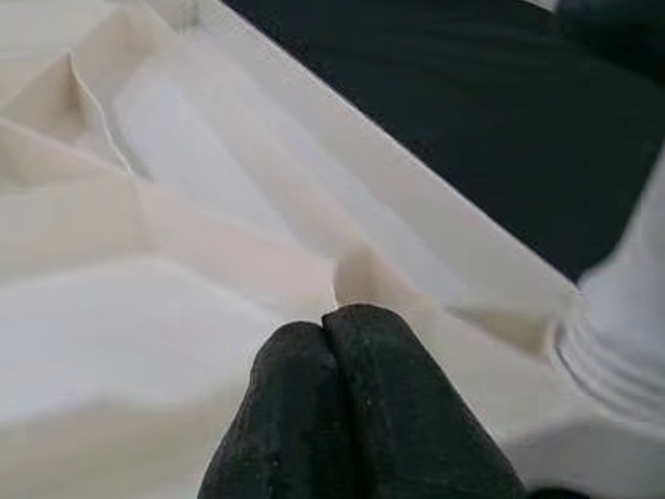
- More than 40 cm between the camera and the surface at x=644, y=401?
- nope
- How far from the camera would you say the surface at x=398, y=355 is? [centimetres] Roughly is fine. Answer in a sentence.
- The camera sees the surface at x=398, y=355 at a depth of 8 cm.
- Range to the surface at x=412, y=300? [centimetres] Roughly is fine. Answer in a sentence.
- The scene depth at the surface at x=412, y=300 is 16 cm.
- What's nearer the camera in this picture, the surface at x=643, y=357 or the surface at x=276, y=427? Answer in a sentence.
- Out of the surface at x=643, y=357 and the surface at x=276, y=427, closest to the camera is the surface at x=276, y=427.
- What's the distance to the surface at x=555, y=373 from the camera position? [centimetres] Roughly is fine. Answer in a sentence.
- In this image, the depth of the surface at x=555, y=373 is roughly 15 cm.
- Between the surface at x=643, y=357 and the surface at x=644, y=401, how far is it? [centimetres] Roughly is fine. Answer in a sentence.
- Taking depth into account, the surface at x=644, y=401 and the surface at x=643, y=357 are 1 cm apart.
